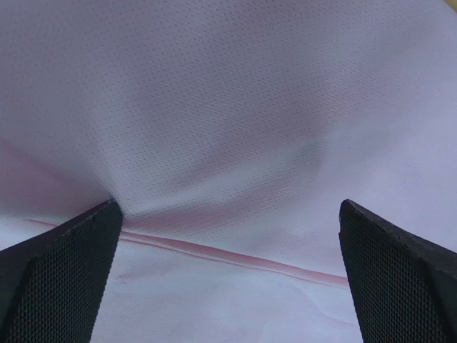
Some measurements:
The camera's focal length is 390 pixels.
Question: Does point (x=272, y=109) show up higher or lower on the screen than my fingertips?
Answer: higher

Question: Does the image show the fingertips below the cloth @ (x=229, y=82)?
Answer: yes

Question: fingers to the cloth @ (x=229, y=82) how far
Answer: 47 mm

